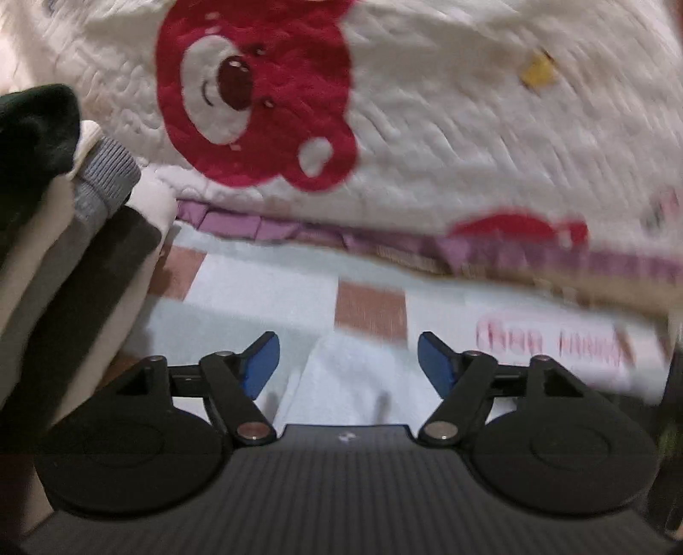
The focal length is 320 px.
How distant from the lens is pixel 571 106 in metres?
0.217

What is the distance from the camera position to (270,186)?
0.323 meters

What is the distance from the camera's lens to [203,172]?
0.324 metres

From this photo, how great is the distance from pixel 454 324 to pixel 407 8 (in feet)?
0.981

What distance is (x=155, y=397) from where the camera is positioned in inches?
2.53

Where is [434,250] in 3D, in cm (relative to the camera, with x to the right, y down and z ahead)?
(10.3, -2.1, 35.0)

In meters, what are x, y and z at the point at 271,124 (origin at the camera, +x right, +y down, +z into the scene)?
(-0.069, -0.139, 0.278)

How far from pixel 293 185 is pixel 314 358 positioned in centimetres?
17.4

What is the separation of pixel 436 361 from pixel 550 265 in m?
0.323

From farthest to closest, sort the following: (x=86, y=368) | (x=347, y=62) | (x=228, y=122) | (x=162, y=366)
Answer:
(x=228, y=122), (x=347, y=62), (x=86, y=368), (x=162, y=366)

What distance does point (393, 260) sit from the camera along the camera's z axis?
0.355 metres

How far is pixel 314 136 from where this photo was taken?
282 mm

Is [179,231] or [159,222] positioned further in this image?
[179,231]

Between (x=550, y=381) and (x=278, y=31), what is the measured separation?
303 mm

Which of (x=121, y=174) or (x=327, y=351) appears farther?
(x=327, y=351)

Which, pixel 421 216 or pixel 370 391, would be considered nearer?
pixel 370 391

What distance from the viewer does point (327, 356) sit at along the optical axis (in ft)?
0.835

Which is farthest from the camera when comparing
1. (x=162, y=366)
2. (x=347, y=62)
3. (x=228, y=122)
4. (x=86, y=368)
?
(x=228, y=122)

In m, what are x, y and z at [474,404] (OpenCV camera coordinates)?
(0.032, 0.034, 0.069)

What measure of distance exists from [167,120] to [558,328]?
532 mm

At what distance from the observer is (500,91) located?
22.6 centimetres

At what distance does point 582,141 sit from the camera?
236 mm

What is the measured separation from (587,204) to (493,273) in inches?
5.78
